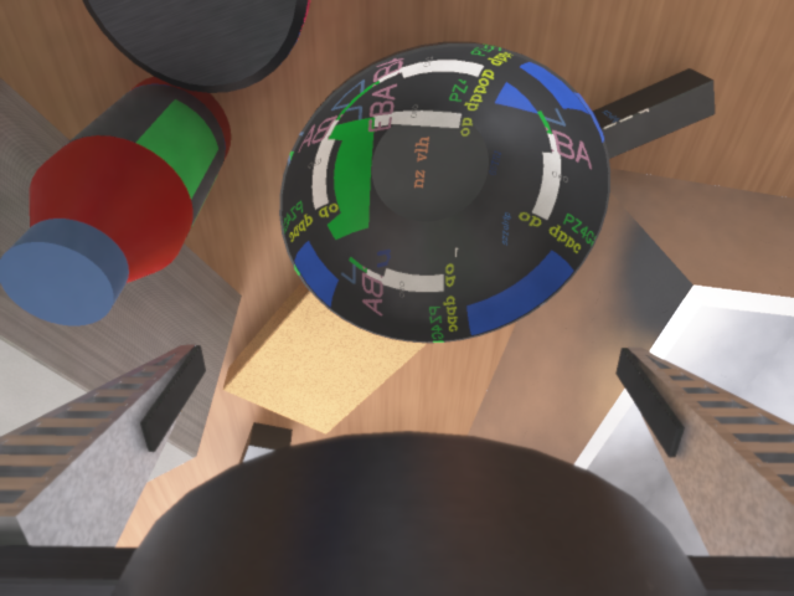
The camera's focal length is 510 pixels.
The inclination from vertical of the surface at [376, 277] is 37°.
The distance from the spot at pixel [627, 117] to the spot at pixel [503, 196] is 6.9 centimetres.
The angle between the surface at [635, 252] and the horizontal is 90°.
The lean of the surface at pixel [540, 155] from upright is 42°.
